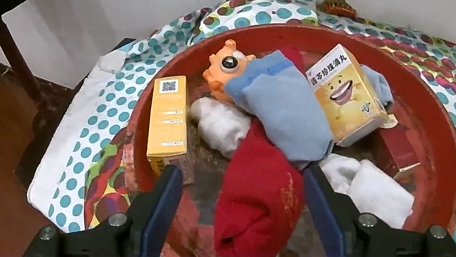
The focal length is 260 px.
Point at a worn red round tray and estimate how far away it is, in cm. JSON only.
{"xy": [441, 146], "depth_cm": 20.6}
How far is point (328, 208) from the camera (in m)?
0.08
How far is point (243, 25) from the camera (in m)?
0.37
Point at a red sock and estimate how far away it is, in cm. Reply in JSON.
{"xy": [263, 200], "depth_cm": 14.7}
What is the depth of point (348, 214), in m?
0.08
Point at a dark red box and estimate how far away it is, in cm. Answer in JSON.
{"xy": [399, 150], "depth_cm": 19.7}
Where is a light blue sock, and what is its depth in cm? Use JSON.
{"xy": [283, 113], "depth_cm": 18.8}
